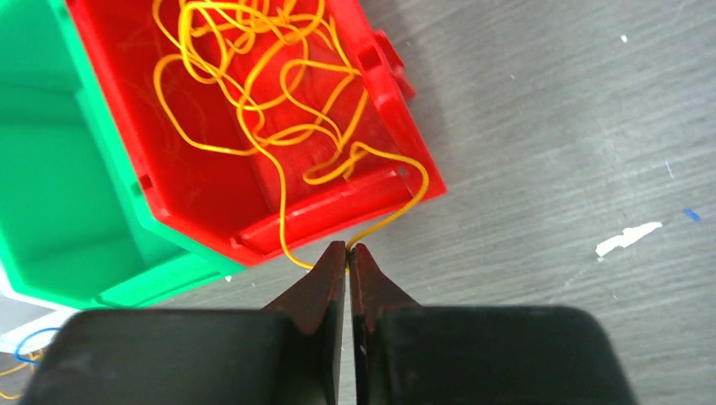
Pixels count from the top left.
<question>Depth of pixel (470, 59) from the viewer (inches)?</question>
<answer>Somewhere near 7.3 in.</answer>
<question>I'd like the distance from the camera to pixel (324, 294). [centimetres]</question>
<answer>Looks like 9.1 cm.</answer>
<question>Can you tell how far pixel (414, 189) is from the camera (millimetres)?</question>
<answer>Approximately 167 mm.</answer>
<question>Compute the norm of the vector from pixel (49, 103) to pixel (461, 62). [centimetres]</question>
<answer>roughly 27.7 cm</answer>
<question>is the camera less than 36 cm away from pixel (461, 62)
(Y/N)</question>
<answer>Y</answer>
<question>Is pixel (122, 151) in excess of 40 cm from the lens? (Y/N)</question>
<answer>N</answer>
